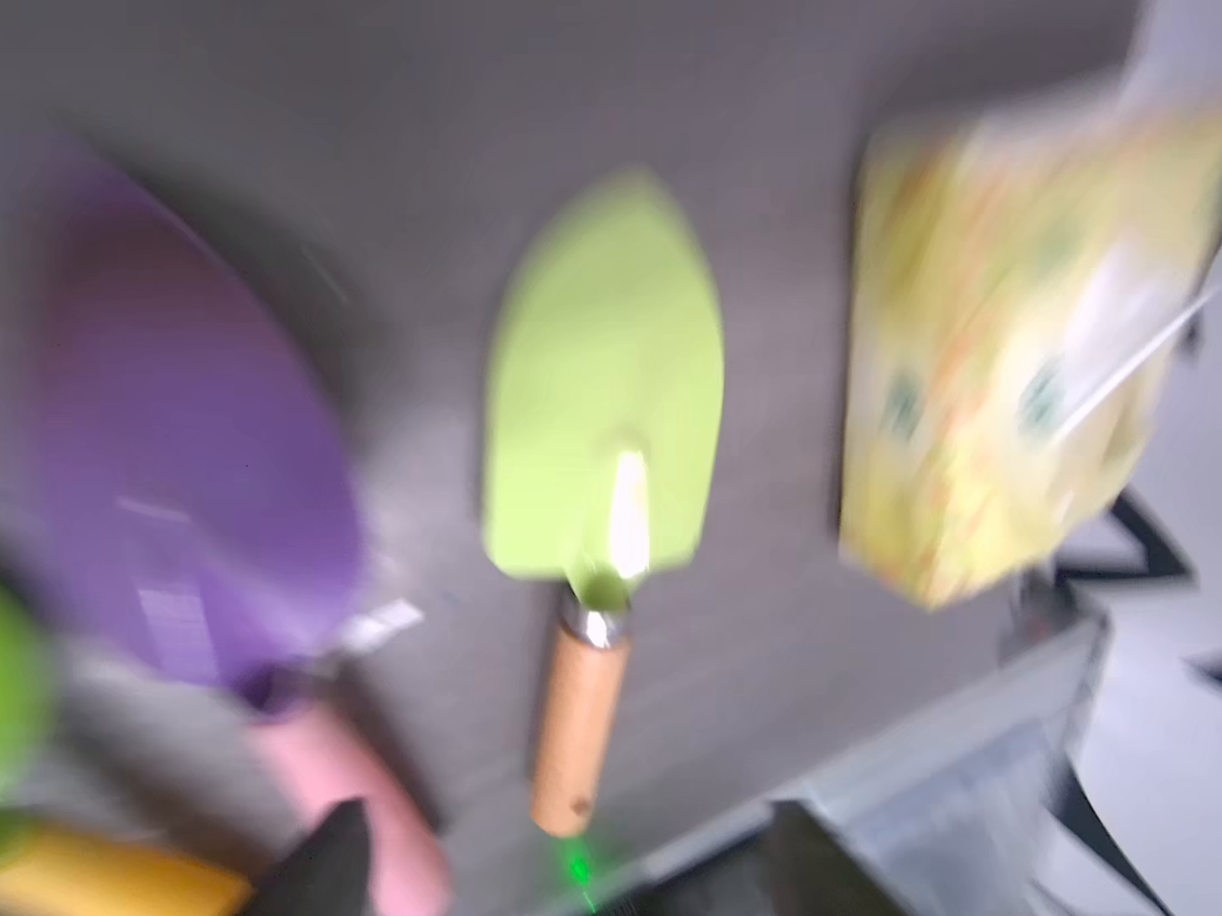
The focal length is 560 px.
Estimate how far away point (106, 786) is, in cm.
15.8
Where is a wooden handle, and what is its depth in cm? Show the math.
Pixel: (584, 681)
Endpoints: (542, 726), (608, 740)
Span in pixels = sqrt((608 - 542)**2 + (740 - 726)**2) = 67 px
True span ~ 2.3 cm
Depth = focal length * true span / span in pixels = 560 * 2.3 / 67 = 19.2 cm
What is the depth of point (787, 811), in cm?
9.2
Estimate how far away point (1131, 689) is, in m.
0.310
